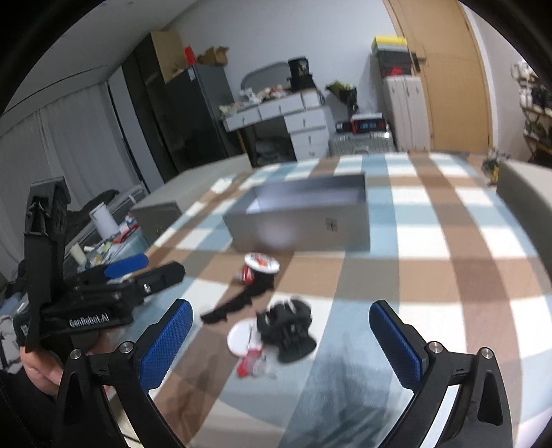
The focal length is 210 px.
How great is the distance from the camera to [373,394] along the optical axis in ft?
0.365

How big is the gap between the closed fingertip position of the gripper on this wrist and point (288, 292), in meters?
0.092

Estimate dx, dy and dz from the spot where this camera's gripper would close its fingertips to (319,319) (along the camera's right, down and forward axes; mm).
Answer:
(32, 36, 52)

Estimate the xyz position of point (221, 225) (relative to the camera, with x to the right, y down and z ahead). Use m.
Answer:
(-0.119, -0.028, 0.404)

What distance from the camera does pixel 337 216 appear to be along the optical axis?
0.716 feet

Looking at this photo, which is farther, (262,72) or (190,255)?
(262,72)

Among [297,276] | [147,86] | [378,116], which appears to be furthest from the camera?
[147,86]

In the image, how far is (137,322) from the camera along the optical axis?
0.763 feet

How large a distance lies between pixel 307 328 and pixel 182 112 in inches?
96.20

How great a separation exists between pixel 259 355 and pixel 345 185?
244mm

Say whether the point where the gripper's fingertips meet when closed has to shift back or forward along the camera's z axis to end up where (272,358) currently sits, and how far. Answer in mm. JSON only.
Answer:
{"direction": "forward", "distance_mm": 31}

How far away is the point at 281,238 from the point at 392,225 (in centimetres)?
15.0

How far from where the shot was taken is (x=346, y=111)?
1682mm

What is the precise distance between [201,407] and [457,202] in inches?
16.67

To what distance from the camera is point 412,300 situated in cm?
16.3

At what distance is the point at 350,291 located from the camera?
7.75 inches

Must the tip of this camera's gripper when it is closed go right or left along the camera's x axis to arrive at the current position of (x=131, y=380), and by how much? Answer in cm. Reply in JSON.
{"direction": "left", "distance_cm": 5.0}

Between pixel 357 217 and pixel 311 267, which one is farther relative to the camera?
pixel 311 267

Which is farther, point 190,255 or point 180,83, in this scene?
point 180,83

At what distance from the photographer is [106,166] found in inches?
89.11

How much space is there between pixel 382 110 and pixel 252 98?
1221 mm

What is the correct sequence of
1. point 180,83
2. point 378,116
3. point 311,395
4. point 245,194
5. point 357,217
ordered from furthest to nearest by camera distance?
1. point 180,83
2. point 378,116
3. point 245,194
4. point 357,217
5. point 311,395

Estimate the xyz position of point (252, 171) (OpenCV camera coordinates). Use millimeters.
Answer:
(-98, -223, 669)

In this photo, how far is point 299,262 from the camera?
0.837 ft

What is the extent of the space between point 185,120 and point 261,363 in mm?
2433

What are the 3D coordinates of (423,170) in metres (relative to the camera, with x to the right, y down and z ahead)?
(0.307, -0.150, 0.371)

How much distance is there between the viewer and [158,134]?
2143mm
